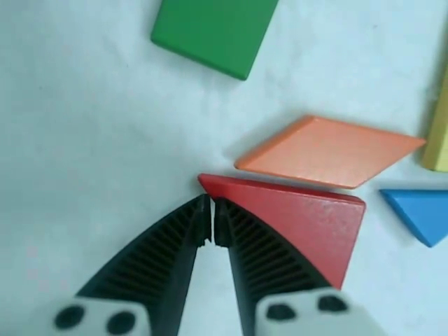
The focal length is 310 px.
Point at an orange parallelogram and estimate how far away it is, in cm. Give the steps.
Location: (330, 150)
Edge pixels: (324, 185), (336, 119)
Size in the image = √((336 - 324)² + (185 - 119)²) = 67 px
True size ≈ 2.9 cm
Depth = focal length · true size / size in the image = 310 · 2.9 / 67 = 13.4 cm
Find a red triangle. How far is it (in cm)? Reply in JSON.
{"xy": [301, 224], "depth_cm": 14.3}
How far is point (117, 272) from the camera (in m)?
0.09
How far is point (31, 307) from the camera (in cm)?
14.0
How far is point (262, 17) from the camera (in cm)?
11.5
